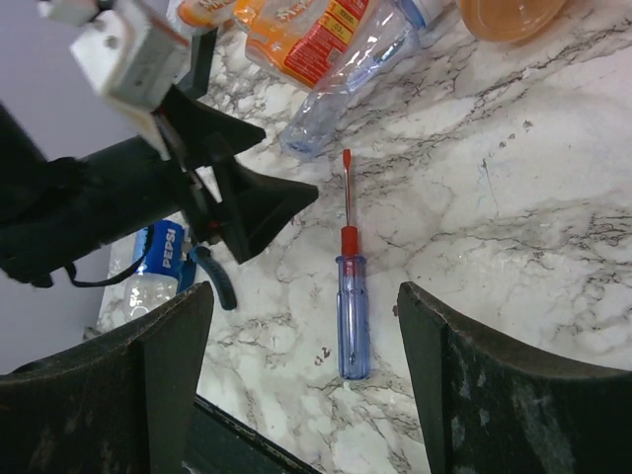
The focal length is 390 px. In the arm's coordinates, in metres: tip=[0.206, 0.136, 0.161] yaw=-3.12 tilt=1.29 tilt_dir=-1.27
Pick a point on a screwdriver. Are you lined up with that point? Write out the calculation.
Screwdriver: at (353, 297)
Spot straight below the gripper: (470, 319)
Error right in the picture: about -0.084 m
Error up in the picture: about 0.024 m
Picture right, in the arm's axes = (cos(yaw), sin(yaw)) = (cos(-3.12), sin(-3.12)) = (-1.000, -0.022)
Picture up, in the arm's axes = (-sin(yaw), cos(yaw)) = (0.022, -1.000)
Move = error right * picture right + error up * picture up = -0.084 * (-1.000, -0.022) + 0.024 * (0.022, -1.000) = (0.085, -0.022) m
New position = tip + move = (0.206, 0.136) + (0.085, -0.022) = (0.291, 0.114) m
Length of the move = sqrt(0.085^2 + (-0.022)^2) = 0.088 m
Lined up (within 0.02 m)? 0.088 >= 0.02, so no
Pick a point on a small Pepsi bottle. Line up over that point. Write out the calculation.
Small Pepsi bottle: at (153, 272)
Spot straight below the gripper: (470, 319)
Error right in the picture: about -0.387 m
Error up in the picture: about 0.090 m
Picture right, in the arm's axes = (cos(yaw), sin(yaw)) = (cos(-3.12), sin(-3.12)) = (-1.000, -0.022)
Picture up, in the arm's axes = (-sin(yaw), cos(yaw)) = (0.022, -1.000)
Move = error right * picture right + error up * picture up = -0.387 * (-1.000, -0.022) + 0.090 * (0.022, -1.000) = (0.389, -0.081) m
New position = tip + move = (0.206, 0.136) + (0.389, -0.081) = (0.595, 0.055) m
Length of the move = sqrt(0.389^2 + (-0.081)^2) = 0.397 m
Lined up before moving (within 0.02 m)? 0.397 >= 0.02, so no
